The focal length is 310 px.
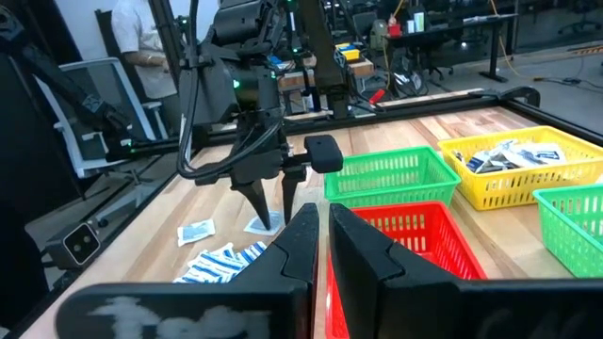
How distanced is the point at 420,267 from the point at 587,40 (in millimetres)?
6076

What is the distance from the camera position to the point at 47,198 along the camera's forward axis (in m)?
2.35

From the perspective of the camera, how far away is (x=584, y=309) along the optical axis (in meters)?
0.03

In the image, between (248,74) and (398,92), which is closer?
(248,74)

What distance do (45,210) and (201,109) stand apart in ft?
9.20

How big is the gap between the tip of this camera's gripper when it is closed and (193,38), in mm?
238

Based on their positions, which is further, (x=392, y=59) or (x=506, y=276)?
(x=392, y=59)

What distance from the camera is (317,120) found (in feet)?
2.57

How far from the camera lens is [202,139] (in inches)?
30.60

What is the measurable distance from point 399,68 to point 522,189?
3.71 metres

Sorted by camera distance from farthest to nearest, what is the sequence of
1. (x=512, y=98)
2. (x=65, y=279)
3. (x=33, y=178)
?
(x=33, y=178) → (x=512, y=98) → (x=65, y=279)

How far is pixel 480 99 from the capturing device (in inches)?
28.12

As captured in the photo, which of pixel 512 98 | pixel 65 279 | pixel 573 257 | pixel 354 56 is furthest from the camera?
pixel 354 56

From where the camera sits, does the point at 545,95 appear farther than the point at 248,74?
Yes

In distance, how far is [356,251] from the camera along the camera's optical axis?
7.6 centimetres

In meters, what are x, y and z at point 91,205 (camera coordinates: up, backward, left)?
(-0.289, -2.418, 1.658)

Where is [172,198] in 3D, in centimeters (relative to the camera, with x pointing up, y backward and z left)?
(-5.1, -54.5, 22.7)

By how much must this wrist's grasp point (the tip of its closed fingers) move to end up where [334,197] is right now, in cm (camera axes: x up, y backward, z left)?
(-1.3, -24.2, -2.8)

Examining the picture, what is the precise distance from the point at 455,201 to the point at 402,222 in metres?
0.13

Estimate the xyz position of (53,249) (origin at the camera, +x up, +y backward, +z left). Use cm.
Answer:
(-9.9, -37.6, 30.6)

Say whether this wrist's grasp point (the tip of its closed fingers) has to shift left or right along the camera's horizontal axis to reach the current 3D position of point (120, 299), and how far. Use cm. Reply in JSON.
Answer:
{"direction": "left", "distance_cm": 3.0}

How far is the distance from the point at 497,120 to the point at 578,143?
0.875 feet

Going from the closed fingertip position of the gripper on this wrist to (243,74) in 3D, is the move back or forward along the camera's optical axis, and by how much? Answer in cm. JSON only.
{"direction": "forward", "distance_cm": 18.7}

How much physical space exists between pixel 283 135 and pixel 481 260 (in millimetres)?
248

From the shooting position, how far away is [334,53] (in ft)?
2.12

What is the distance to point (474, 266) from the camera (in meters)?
0.22

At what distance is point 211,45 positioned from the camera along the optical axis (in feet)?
0.93
